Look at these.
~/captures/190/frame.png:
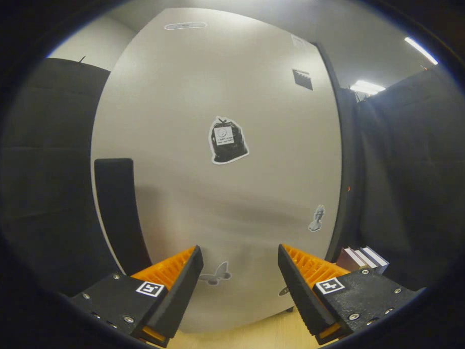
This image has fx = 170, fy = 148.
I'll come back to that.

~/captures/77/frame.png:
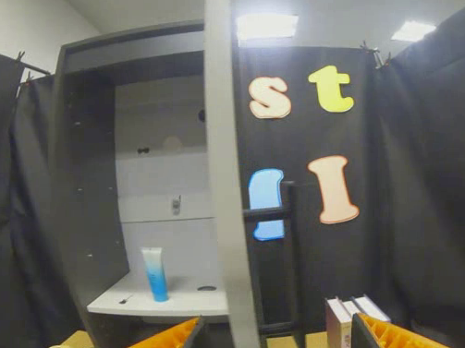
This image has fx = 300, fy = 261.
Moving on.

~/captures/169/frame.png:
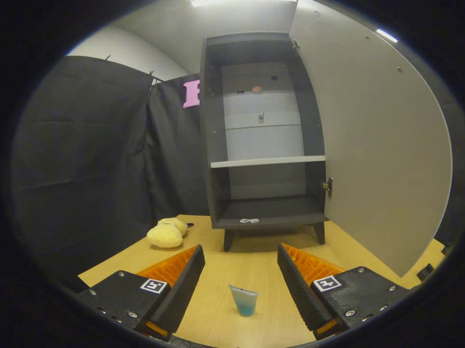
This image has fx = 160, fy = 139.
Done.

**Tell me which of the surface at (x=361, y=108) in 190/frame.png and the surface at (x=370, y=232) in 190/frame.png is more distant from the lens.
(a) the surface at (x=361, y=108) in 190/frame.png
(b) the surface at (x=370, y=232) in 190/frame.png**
(a)

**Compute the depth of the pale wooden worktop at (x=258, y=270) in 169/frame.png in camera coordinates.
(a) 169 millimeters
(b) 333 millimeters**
(b)

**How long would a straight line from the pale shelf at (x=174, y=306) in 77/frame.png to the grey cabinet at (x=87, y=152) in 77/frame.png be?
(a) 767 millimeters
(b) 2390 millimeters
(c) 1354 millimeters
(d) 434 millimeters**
(d)

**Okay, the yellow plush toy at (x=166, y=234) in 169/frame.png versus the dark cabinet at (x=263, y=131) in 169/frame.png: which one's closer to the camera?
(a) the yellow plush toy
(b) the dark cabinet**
(a)

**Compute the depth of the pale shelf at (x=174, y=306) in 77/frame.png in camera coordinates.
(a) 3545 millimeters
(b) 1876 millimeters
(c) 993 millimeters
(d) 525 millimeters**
(d)

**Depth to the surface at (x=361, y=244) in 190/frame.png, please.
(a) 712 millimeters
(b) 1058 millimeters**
(a)

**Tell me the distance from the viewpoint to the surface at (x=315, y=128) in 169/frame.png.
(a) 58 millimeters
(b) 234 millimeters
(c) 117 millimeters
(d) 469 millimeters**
(d)

